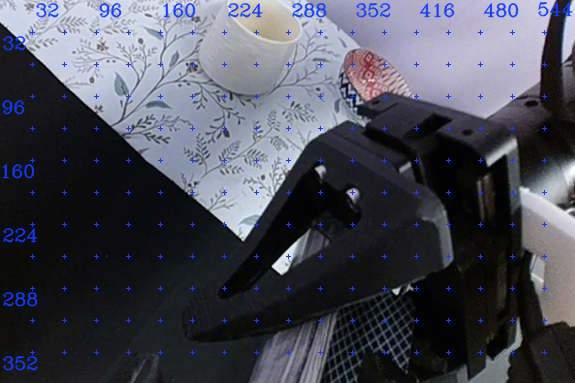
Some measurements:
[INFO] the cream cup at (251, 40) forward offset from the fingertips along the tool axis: 33.2 cm
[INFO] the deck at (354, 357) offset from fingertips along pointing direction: 1.1 cm
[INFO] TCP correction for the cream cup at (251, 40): 1.1 cm left / 5.3 cm up
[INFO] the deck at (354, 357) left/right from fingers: 2.9 cm right
